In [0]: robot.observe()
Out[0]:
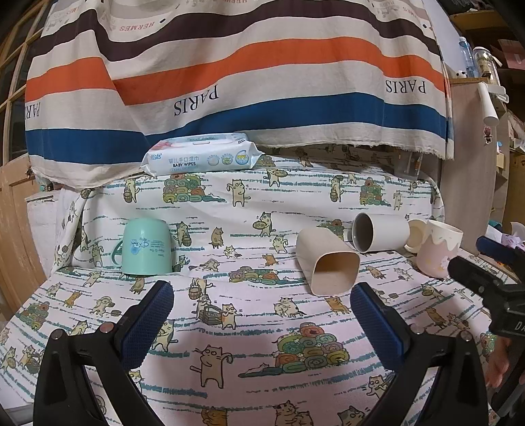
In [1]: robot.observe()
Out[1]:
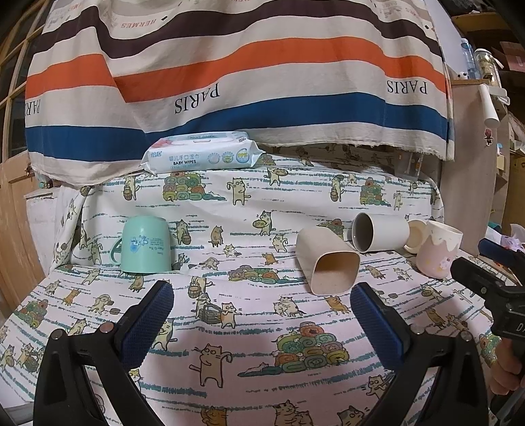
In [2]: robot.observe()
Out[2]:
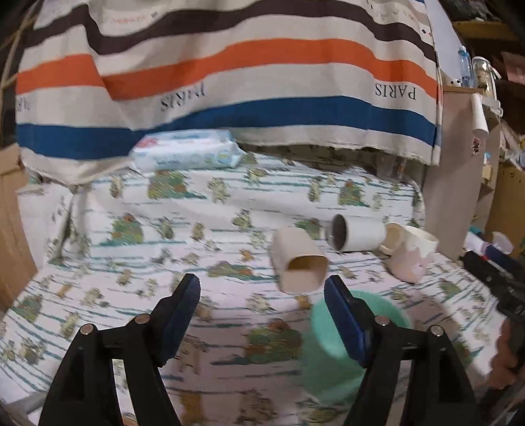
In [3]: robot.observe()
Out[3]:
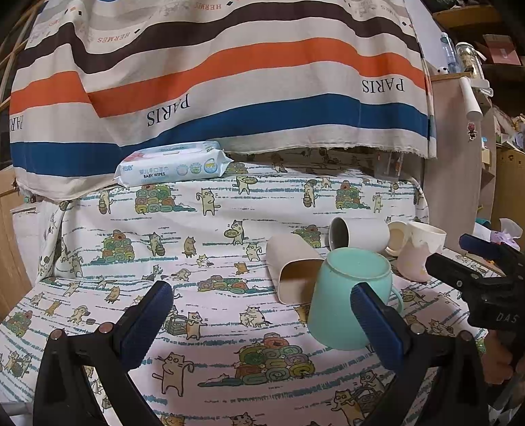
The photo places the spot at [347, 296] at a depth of sixteen centimetres.
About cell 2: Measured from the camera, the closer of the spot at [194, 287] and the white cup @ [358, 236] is the spot at [194, 287].
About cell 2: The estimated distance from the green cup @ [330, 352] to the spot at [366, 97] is forty-seven centimetres.
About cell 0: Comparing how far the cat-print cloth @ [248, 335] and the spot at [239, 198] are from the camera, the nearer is the cat-print cloth @ [248, 335].
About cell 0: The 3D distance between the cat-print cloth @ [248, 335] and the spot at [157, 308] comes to fourteen centimetres.
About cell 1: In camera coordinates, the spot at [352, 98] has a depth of thirty-four centimetres.
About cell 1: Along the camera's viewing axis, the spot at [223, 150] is thirty-four centimetres out.
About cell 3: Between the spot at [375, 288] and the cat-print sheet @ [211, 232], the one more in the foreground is the spot at [375, 288].
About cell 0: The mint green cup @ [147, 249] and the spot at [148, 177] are thirteen centimetres apart.
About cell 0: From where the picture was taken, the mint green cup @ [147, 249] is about twenty-eight centimetres away.
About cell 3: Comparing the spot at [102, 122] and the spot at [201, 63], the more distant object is the spot at [201, 63].
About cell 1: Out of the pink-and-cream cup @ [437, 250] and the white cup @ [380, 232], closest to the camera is the pink-and-cream cup.
